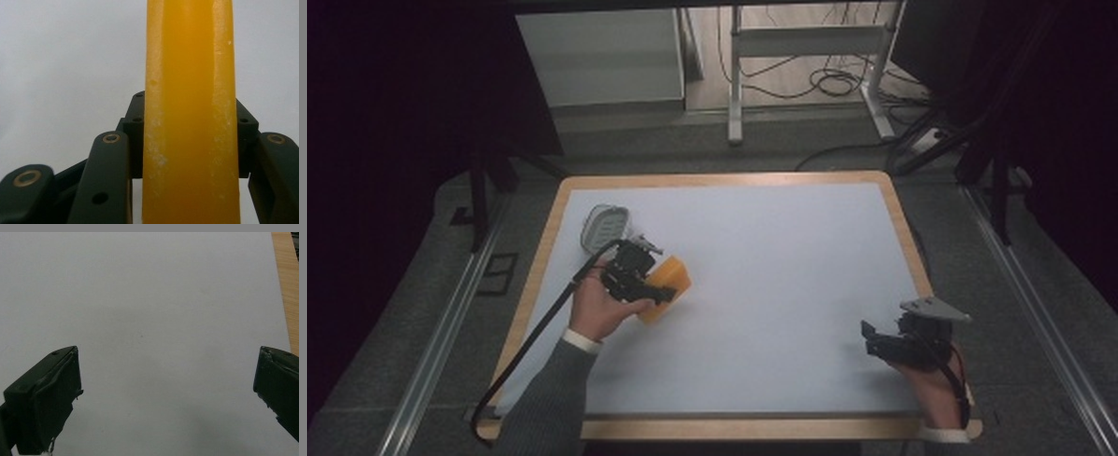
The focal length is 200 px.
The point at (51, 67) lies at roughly 188 millimetres from the camera.
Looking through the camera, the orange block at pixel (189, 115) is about 72 millimetres away.
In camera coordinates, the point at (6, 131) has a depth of 175 millimetres.
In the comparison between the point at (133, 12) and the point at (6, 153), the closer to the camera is the point at (6, 153).
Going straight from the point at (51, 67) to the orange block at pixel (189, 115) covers 159 millimetres.
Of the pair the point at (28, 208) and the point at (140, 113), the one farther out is the point at (140, 113).
